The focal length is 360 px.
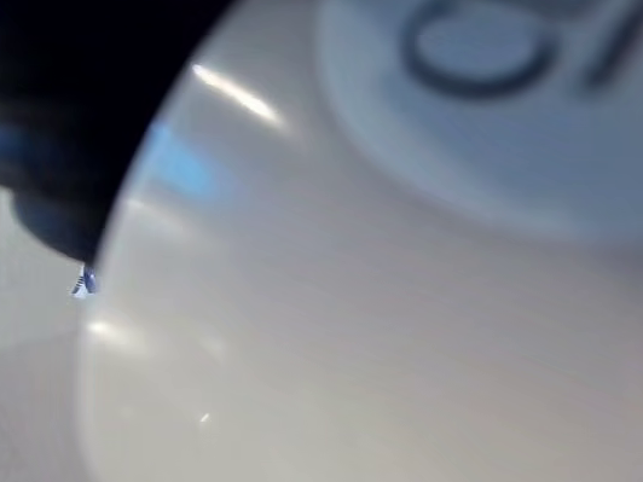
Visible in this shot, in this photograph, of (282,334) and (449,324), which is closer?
(449,324)

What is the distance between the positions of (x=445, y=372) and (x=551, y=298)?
5.1 centimetres

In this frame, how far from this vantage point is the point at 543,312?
0.144 meters

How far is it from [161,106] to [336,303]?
0.104 metres

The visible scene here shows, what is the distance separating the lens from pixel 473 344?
0.481 feet

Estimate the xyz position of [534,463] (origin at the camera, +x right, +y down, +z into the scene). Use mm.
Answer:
(86, 90, 141)

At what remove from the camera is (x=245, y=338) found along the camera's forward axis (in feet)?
0.585

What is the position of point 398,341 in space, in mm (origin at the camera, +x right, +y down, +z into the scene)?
(33, 43, 154)

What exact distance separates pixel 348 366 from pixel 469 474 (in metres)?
0.068

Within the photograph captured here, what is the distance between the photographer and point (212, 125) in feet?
0.560

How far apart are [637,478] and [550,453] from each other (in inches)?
1.46

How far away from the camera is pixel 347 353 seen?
160 mm

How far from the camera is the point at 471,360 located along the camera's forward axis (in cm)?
14.7

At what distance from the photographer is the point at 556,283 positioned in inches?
5.62

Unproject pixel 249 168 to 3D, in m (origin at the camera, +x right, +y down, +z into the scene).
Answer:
(-0.033, -0.033, 0.171)

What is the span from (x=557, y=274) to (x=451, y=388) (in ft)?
0.205

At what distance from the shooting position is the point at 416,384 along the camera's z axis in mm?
152

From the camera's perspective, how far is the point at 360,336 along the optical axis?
0.520 feet

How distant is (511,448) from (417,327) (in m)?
0.062
